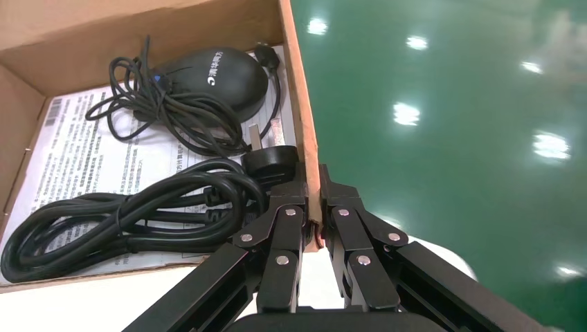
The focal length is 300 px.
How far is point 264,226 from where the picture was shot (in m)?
0.108

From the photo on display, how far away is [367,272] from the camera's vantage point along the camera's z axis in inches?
3.29

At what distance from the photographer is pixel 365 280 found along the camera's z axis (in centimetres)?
8.1

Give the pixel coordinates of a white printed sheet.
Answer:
(89,153)

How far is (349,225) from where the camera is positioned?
106 millimetres
